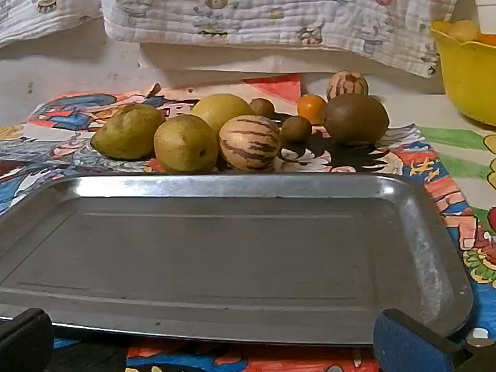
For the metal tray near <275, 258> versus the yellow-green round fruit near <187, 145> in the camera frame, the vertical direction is down.
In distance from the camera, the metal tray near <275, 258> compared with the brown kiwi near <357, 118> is closer.
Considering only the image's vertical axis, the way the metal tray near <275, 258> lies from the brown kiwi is down.
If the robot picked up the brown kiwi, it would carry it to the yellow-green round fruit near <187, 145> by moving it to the left in the frame.
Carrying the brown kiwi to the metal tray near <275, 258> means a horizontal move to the left in the frame.
